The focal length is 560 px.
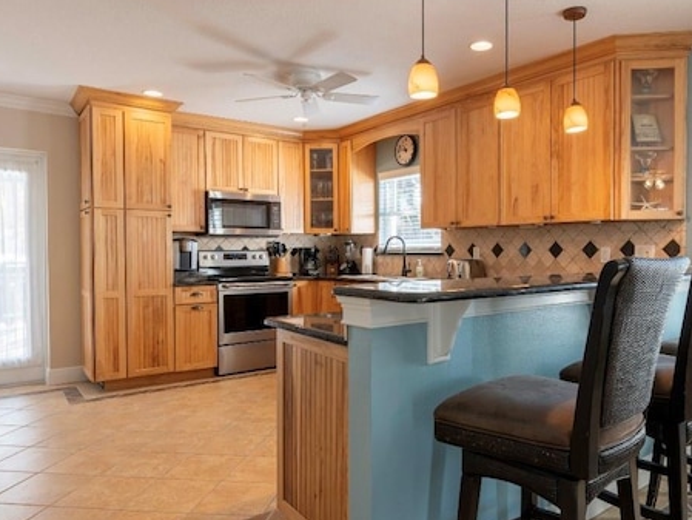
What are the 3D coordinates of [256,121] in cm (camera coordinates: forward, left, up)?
(585, 91, 143)

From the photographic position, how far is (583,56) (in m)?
3.60

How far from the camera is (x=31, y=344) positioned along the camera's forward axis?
533 centimetres

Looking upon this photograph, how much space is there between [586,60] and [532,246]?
4.85ft

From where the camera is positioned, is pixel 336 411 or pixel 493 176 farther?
pixel 493 176

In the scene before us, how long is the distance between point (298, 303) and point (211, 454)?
260 centimetres

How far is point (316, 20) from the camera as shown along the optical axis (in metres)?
3.28

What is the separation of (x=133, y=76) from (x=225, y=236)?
2.06 meters

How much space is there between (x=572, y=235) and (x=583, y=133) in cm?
81

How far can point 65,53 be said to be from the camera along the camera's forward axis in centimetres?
394

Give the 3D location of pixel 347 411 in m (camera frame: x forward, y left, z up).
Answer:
(1.87, -0.01, -0.50)

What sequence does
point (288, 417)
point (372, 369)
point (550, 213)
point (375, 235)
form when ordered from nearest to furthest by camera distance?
point (372, 369), point (288, 417), point (550, 213), point (375, 235)

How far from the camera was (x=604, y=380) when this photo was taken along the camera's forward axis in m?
1.32

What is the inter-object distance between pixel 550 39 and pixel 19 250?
4766 millimetres

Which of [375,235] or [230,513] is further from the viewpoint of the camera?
[375,235]

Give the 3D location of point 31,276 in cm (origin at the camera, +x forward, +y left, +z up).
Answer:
(530, 281, -15)

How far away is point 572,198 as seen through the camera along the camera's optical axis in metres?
3.74

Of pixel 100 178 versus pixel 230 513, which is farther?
pixel 100 178

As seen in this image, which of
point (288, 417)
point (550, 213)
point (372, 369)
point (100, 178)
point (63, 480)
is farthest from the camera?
point (100, 178)

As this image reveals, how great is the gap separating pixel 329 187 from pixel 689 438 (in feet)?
16.3

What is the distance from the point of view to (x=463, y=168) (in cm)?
462

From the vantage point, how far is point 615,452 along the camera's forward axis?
4.59ft

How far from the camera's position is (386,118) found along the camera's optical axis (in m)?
5.48
